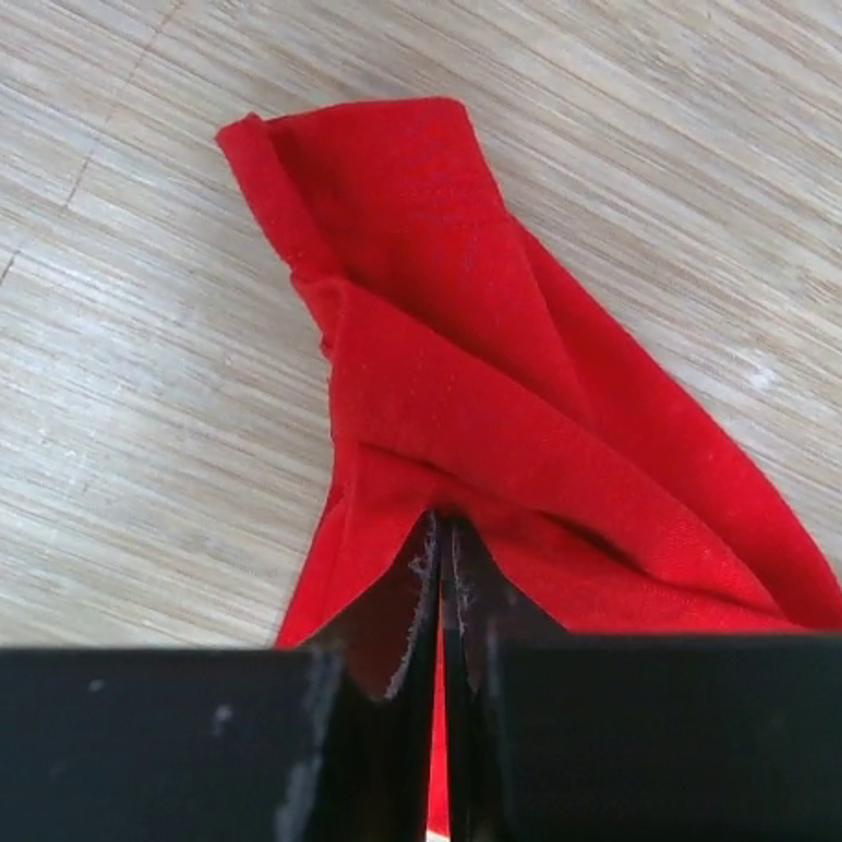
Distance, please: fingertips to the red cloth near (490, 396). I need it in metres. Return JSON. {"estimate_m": 0.030}
